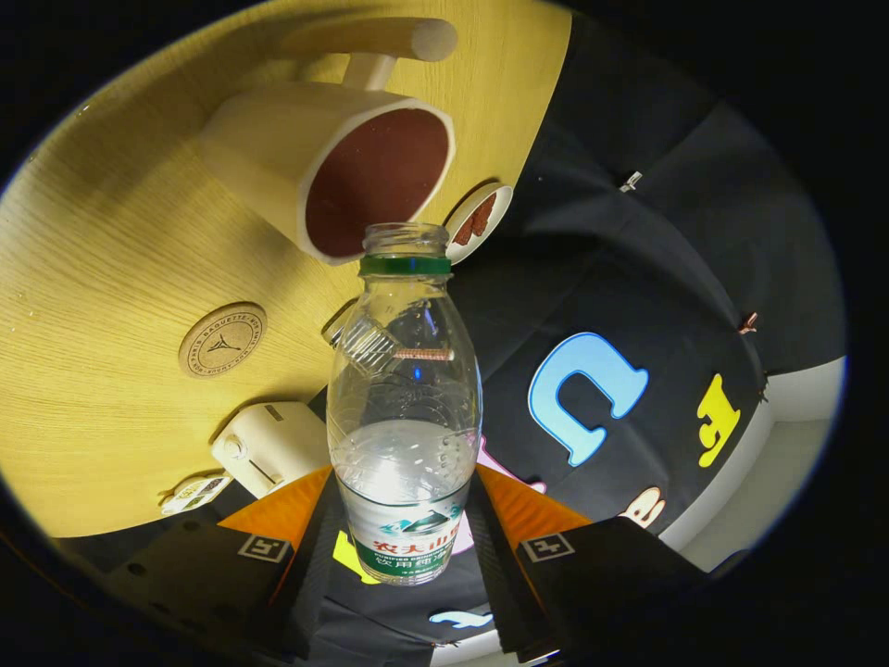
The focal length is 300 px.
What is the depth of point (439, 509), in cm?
10.0
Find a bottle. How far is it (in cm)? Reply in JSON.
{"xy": [405, 408], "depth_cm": 9.5}
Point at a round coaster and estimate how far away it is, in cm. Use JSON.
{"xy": [221, 339], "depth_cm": 23.5}
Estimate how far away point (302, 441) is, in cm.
36.3
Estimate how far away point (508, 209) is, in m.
0.768
